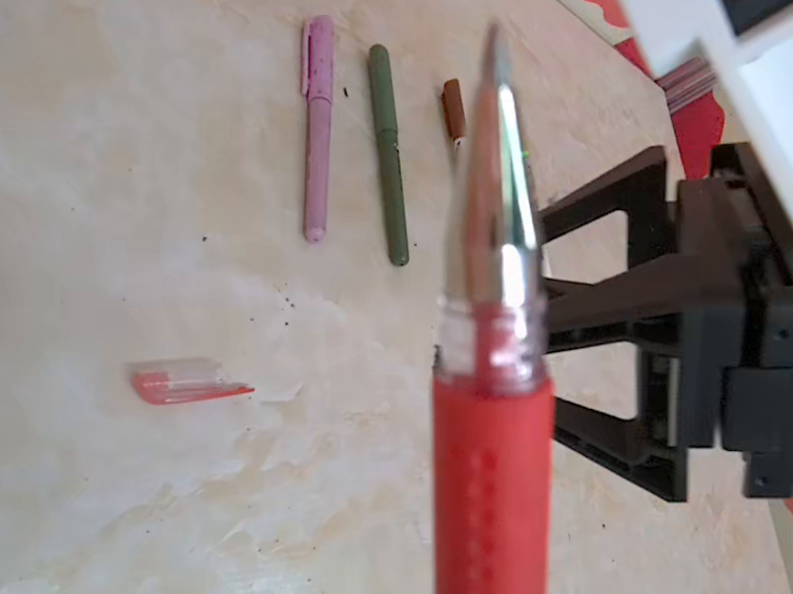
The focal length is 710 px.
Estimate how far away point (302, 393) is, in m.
0.338
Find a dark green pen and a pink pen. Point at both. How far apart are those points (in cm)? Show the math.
Dark green pen: pixel (383, 66), depth ≈ 44.2 cm
Pink pen: pixel (320, 40), depth ≈ 40.6 cm
Difference in the image plane ≈ 3.1 cm
Depth difference = 44.2 - 40.6 = 3.6 cm
Distance = sqrt(difference in the image plane^2 + depth difference^2) = sqrt(3.1^2 + 3.6^2) = 4.8 cm
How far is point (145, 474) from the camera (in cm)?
27.1
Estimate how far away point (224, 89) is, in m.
0.355
